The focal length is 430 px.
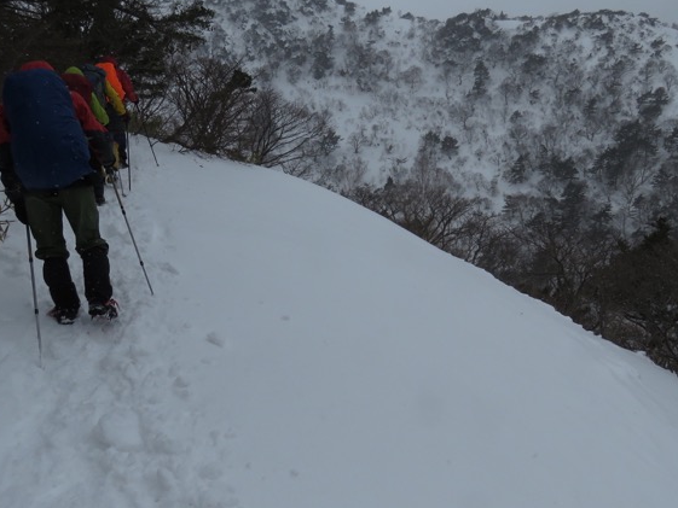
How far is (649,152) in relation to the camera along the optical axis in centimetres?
6944

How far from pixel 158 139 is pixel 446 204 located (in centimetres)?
1560

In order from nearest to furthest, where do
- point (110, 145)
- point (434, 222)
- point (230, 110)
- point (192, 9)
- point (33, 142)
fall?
point (33, 142) < point (110, 145) < point (230, 110) < point (192, 9) < point (434, 222)

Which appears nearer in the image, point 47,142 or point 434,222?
point 47,142

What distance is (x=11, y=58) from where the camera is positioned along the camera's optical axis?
256 inches

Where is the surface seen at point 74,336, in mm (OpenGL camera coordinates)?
(-1798, -550, -3150)

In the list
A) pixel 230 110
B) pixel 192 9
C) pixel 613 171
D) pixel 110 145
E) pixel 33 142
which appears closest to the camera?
pixel 33 142

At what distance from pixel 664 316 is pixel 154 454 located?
16.3m

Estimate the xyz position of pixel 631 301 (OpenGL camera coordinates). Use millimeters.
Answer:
(10360, -1630, -14687)

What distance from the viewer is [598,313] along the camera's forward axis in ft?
52.9

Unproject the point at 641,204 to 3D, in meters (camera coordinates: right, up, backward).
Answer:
(45.09, 7.50, -61.15)

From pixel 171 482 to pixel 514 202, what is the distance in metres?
63.9

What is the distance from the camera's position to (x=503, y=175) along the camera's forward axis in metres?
74.7

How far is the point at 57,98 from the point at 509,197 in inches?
2648

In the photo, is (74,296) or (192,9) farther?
(192,9)

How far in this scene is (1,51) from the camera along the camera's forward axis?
21.5 feet

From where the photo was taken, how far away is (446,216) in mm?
20753

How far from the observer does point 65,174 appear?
287 cm

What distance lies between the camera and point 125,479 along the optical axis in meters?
2.24

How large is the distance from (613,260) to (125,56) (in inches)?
738

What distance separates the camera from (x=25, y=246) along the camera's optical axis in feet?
13.7

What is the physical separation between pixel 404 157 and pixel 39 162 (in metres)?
77.7

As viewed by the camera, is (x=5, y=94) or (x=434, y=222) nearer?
(x=5, y=94)
